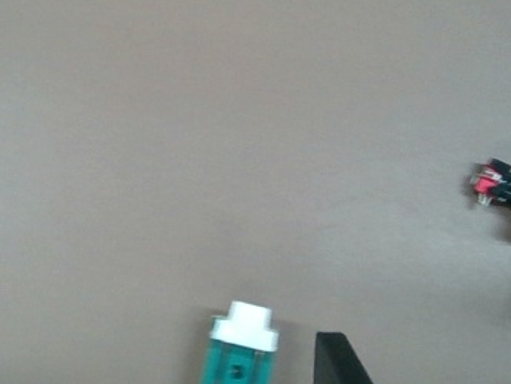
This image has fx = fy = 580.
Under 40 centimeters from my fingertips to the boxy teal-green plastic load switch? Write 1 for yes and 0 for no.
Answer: 1
